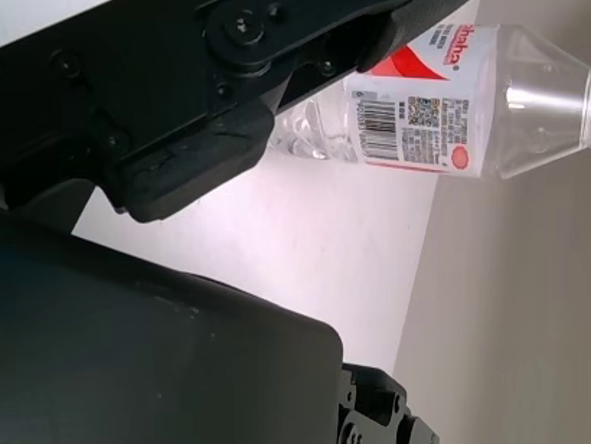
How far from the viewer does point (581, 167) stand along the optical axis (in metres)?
0.883

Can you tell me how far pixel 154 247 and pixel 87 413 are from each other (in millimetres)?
157

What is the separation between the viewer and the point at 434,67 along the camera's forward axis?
0.653 ft

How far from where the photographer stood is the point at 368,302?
1.701 feet

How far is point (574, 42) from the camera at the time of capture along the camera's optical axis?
1009 mm

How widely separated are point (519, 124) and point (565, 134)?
1.8 centimetres

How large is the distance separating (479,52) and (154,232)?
135 millimetres

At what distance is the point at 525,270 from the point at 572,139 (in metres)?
0.715

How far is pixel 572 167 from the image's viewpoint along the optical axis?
2.906 feet

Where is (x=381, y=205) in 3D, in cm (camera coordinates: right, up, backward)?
(7.8, 1.6, -51.6)

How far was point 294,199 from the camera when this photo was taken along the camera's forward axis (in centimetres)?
33.3

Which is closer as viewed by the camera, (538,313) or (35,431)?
(35,431)

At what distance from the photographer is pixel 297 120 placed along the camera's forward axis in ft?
0.773

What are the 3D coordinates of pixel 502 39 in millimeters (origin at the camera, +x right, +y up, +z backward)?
(74, 66, -198)

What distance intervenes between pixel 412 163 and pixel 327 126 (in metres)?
0.037

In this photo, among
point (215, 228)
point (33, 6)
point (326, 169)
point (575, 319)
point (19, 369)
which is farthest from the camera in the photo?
point (575, 319)

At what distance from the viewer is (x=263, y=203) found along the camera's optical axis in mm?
294

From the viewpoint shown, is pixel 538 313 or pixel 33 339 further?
pixel 538 313

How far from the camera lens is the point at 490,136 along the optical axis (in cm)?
19.9

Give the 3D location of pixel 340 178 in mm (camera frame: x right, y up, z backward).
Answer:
(33, 32, -407)

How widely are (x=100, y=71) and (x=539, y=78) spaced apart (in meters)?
0.166

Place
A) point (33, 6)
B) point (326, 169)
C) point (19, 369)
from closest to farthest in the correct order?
1. point (19, 369)
2. point (33, 6)
3. point (326, 169)
